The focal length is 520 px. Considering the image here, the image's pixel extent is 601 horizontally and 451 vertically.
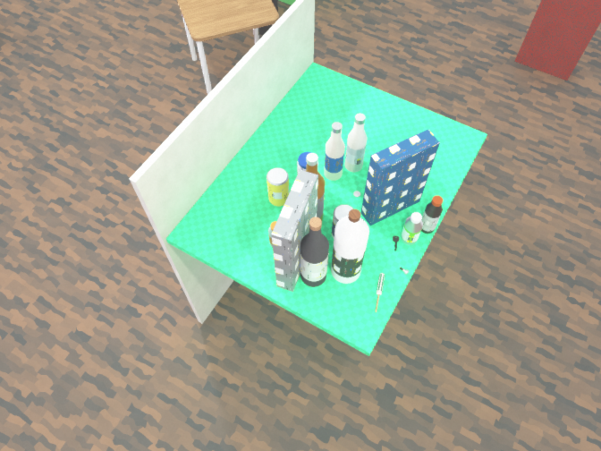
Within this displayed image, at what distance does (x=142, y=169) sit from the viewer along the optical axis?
1361mm

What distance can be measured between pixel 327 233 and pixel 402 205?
24.9 cm

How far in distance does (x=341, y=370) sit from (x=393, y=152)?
1067 mm

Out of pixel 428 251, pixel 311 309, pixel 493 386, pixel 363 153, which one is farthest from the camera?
pixel 428 251

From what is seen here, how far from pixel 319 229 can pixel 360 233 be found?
10.7 cm

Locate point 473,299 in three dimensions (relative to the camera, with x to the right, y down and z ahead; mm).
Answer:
(754, 321, 2278)

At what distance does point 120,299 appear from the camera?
2.287 metres

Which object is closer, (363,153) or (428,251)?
(363,153)

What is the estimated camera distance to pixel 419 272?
2.346 meters

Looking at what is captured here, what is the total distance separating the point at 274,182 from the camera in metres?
1.563

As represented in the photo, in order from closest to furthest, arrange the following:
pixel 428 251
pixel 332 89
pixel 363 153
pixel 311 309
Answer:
pixel 311 309 < pixel 363 153 < pixel 332 89 < pixel 428 251

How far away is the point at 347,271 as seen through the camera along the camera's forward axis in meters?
1.458

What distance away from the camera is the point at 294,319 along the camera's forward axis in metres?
2.237

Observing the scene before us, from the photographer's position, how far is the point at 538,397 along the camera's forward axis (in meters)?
2.064

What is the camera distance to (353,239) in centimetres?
131.7

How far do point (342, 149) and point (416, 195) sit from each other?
27.0cm

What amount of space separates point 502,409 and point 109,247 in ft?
5.959

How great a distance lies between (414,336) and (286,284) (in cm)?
93.1

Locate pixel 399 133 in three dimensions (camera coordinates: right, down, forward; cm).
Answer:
(34.3, -31.8, 181.5)

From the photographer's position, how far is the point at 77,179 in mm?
2617

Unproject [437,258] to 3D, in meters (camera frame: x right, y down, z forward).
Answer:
(0.625, 0.149, 2.382)

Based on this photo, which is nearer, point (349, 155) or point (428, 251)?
point (349, 155)

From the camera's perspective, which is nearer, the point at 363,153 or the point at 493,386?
the point at 363,153
